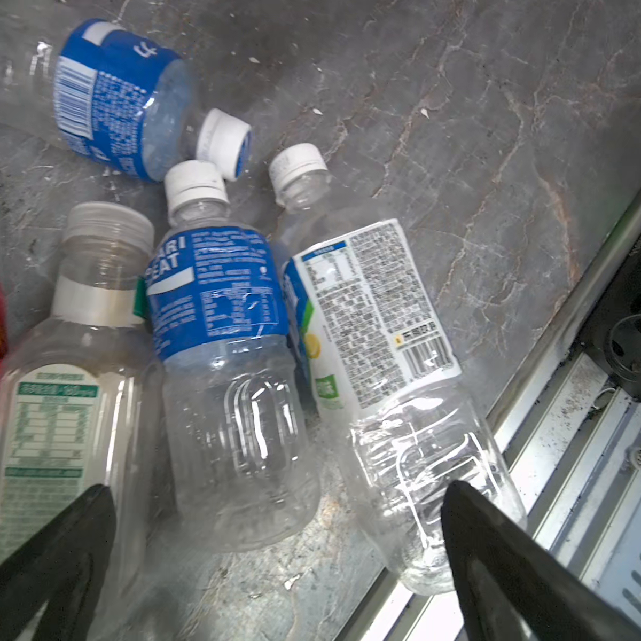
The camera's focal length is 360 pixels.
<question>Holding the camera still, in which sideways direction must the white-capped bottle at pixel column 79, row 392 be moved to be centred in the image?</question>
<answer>right</answer>
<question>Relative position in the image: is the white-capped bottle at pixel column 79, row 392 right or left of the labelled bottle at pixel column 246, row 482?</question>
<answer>left</answer>
